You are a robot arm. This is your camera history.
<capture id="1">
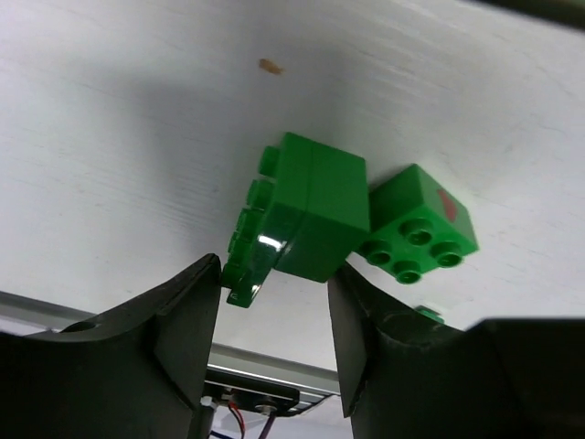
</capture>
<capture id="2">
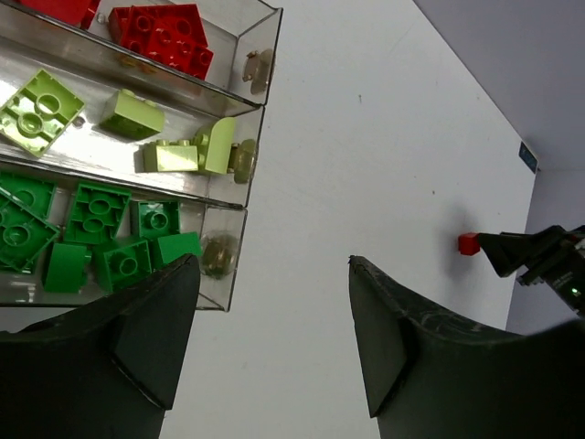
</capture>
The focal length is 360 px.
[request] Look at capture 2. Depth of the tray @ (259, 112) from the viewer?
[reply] 0.274 meters.
